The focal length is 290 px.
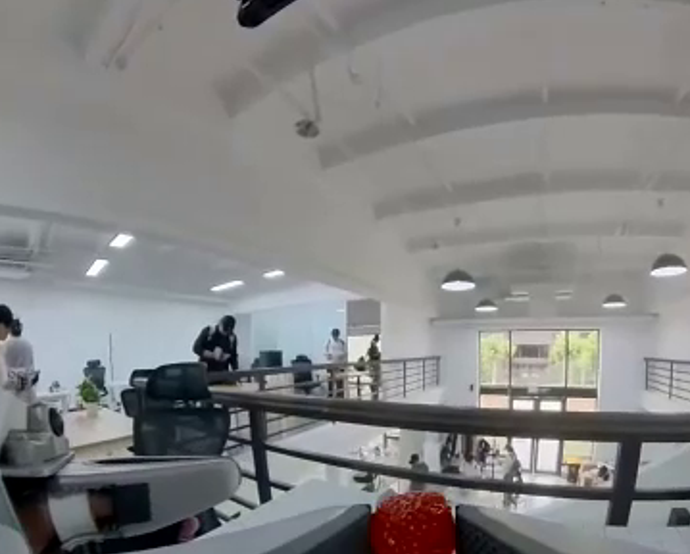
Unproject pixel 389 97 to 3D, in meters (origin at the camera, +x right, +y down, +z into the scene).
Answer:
(0.380, -1.905, 2.977)

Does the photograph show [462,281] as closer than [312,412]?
No

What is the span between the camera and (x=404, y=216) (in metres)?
5.157

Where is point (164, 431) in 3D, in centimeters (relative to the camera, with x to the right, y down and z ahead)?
(-86.4, 63.9, 115.0)

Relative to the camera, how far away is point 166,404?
1236mm

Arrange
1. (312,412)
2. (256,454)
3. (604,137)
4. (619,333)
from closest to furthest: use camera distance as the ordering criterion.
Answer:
(312,412), (256,454), (604,137), (619,333)

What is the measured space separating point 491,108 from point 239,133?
2.674 meters

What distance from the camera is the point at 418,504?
8.0 centimetres

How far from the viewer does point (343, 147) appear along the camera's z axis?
148.91 inches

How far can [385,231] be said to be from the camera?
5.667 metres

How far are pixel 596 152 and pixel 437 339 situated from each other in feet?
16.947

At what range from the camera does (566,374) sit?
4890mm

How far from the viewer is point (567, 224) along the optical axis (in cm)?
431.9

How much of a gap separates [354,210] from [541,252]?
3.746 metres

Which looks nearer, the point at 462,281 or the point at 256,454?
the point at 256,454

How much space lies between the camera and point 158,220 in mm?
2499

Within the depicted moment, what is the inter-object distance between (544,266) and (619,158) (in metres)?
2.886

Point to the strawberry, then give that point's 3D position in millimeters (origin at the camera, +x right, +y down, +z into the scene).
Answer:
(416,535), at (21, 89, 73)
